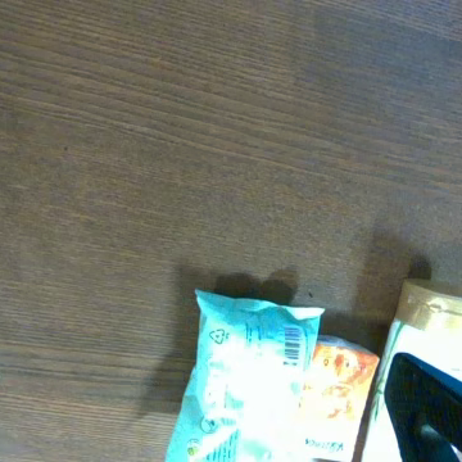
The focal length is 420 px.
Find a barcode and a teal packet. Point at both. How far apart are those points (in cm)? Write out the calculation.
Barcode: pixel (291, 331), depth ≈ 25.3 cm
Teal packet: pixel (257, 334), depth ≈ 24.7 cm
Offset across the image ≈ 2.2 cm
Depth offset = 25.3 - 24.7 = 0.6 cm
Total distance = √(offset across the image² + depth offset²) = √(2.2² + 0.6²) = 2.3 cm
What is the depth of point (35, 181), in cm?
25.7
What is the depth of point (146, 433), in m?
0.28
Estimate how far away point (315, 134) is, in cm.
27.4
